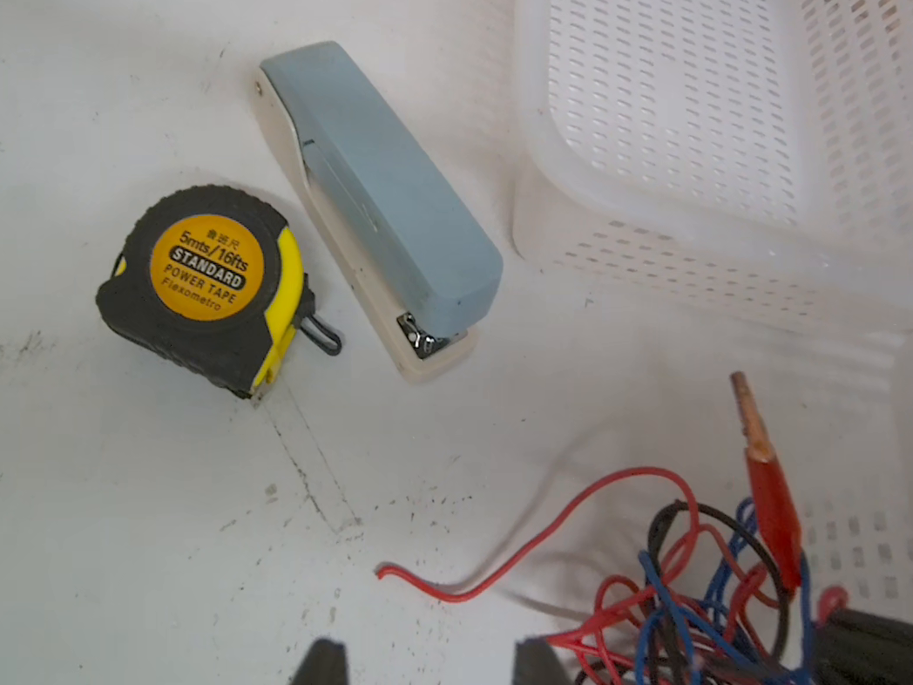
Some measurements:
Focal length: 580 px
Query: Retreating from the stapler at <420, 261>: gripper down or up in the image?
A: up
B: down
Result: B
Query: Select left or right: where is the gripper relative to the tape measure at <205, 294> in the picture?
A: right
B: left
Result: A
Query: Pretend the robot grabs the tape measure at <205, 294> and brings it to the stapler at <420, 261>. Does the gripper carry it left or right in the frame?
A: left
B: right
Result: B
